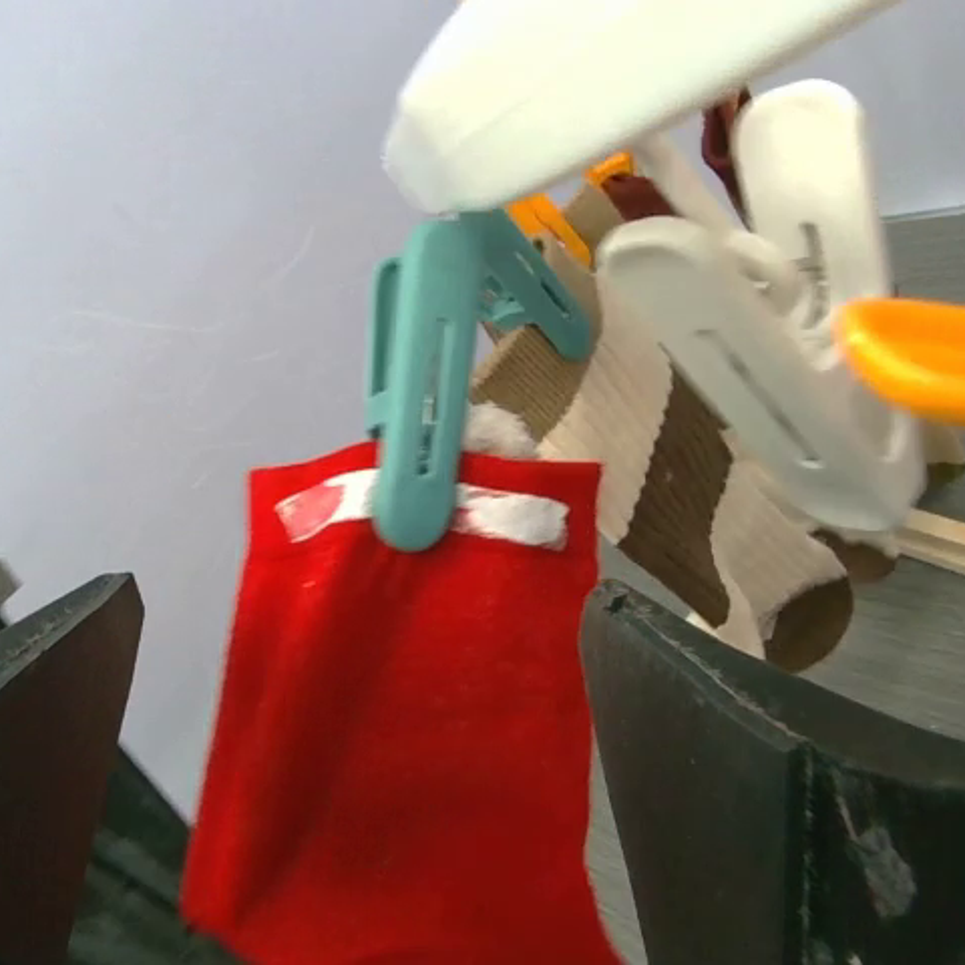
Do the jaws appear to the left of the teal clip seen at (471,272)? yep
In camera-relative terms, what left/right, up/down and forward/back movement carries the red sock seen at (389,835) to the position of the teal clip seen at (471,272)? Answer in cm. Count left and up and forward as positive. (-1, 10, -1)
